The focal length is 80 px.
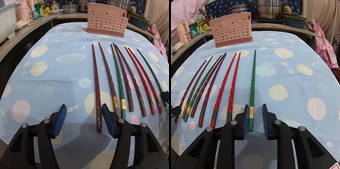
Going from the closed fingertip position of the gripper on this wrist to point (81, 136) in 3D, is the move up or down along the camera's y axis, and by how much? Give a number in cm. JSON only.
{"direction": "down", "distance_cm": 4.2}

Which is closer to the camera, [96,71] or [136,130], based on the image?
[136,130]

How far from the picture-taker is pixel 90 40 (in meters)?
0.25

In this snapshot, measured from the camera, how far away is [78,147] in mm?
88

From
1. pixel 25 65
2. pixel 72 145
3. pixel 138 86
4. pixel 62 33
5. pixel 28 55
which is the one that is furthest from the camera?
pixel 62 33

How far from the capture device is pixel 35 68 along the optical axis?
169 mm

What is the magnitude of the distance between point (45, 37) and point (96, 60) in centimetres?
27.1

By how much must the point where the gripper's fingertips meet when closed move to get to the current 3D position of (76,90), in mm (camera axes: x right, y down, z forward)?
(-12, -24, 11)

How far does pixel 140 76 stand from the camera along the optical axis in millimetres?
167

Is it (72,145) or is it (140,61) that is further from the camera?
(140,61)

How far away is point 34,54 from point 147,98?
0.33m

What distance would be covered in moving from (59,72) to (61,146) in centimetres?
14.0

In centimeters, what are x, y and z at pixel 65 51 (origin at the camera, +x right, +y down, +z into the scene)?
(-5.2, -9.3, 20.8)

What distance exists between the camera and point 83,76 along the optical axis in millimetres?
160

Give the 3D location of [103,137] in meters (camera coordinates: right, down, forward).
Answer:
(0.028, 0.080, 0.098)

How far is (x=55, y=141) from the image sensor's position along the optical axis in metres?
0.09

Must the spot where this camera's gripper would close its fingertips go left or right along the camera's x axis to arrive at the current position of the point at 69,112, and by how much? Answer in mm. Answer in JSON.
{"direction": "left", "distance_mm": 22}

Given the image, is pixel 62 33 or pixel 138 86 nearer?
pixel 138 86

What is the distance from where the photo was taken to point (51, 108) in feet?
0.40

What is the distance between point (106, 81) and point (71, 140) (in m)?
0.12

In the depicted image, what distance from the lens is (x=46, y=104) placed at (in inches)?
4.88

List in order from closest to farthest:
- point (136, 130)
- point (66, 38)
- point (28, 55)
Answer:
point (136, 130) < point (28, 55) < point (66, 38)

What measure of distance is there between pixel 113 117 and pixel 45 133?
7.4cm

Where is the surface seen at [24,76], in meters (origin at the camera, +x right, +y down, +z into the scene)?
(-0.148, -0.020, 0.156)

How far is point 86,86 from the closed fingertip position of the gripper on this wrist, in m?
0.04

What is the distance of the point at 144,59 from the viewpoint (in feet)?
0.69

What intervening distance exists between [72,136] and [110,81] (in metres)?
0.12
